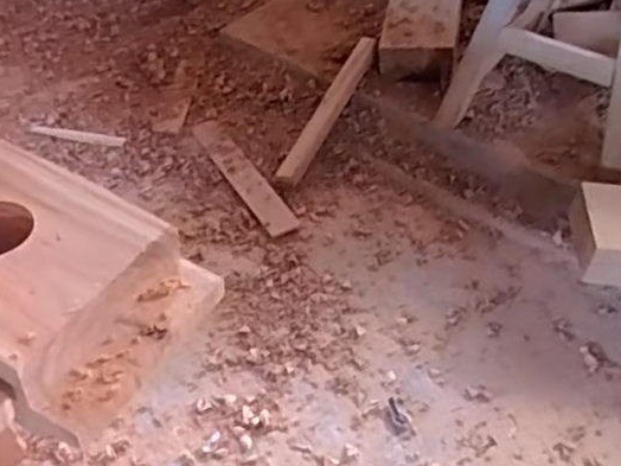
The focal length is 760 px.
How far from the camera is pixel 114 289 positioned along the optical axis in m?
0.40

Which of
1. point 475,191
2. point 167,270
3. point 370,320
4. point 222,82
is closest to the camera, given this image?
point 167,270

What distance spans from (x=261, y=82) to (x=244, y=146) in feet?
0.57

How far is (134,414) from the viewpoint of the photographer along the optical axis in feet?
3.54

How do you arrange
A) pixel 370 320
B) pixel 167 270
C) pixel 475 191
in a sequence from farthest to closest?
pixel 475 191, pixel 370 320, pixel 167 270

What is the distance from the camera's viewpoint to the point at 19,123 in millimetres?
1514

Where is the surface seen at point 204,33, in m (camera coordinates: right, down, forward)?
(-0.240, -0.450, 1.689)

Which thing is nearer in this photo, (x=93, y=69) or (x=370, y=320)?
(x=370, y=320)

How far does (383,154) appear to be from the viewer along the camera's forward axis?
1.43 meters

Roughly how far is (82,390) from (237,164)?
1.08 m

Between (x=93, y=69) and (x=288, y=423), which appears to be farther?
(x=93, y=69)

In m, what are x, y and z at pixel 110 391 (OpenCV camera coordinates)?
(-0.100, 0.079, 0.379)

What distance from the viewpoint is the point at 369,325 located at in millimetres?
1191

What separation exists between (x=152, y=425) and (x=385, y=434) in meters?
0.33

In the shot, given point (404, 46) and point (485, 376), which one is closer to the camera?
point (485, 376)

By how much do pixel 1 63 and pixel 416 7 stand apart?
2.998ft

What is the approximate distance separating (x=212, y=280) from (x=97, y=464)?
703mm

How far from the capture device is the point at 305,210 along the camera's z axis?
1.37 m

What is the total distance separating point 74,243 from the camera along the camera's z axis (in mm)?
407

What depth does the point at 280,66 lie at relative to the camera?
1.56 m

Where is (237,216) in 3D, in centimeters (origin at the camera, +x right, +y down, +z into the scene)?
(-13.1, -3.0, 135.3)

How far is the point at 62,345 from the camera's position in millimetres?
371

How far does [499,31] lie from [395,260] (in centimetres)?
42.2
